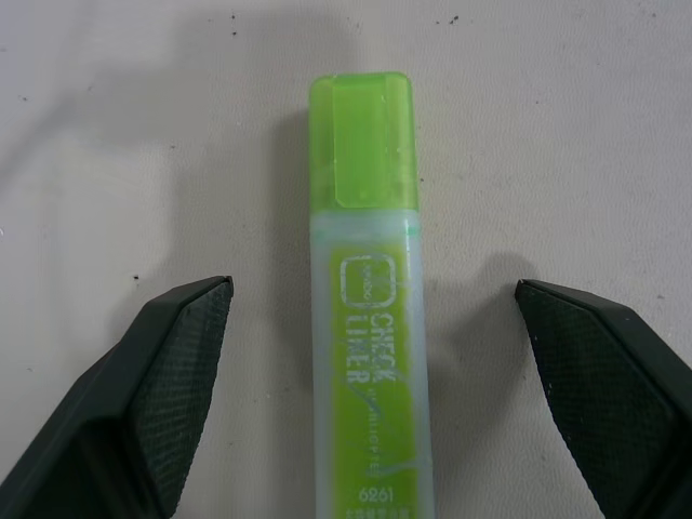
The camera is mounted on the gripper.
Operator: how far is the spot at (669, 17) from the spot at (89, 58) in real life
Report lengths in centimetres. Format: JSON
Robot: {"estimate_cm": 16.1}
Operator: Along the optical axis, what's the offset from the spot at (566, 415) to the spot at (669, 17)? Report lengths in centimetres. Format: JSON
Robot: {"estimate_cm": 3.1}
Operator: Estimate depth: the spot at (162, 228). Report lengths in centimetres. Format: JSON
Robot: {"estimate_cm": 11.3}
